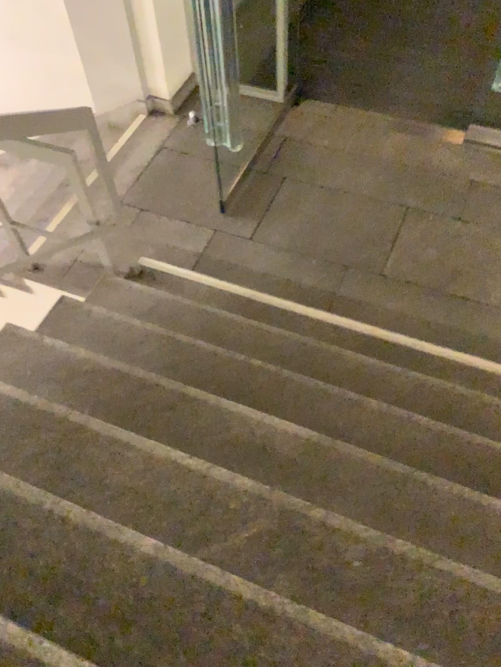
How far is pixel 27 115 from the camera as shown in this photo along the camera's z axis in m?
1.98

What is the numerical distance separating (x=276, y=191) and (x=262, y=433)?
203cm

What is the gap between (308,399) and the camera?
222cm

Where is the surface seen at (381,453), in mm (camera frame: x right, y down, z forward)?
(455, 415, 2017)

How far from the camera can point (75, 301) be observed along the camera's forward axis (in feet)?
8.51

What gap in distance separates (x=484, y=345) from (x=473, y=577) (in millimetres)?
1559

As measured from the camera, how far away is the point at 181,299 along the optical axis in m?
2.84

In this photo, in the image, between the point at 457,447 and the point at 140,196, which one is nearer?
the point at 457,447

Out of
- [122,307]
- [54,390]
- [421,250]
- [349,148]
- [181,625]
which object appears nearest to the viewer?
[181,625]

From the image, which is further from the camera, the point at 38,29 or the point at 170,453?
the point at 38,29

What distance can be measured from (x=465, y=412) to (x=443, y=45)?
3377 mm

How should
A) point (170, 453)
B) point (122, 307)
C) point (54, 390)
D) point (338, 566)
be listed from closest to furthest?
point (338, 566) → point (170, 453) → point (54, 390) → point (122, 307)

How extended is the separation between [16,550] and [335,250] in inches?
92.7

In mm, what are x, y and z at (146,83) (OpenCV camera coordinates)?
(-700, -1684, 3849)

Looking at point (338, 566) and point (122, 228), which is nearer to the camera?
point (338, 566)

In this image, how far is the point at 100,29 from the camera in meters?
3.62

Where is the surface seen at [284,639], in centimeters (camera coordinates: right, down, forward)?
(7, 68, 130)

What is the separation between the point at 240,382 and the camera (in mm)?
2240

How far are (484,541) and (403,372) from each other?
925 mm

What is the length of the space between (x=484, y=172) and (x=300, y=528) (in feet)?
9.47

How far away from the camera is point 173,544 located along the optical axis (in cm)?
156

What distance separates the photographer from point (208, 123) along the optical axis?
353 cm

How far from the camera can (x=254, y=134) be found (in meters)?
3.91
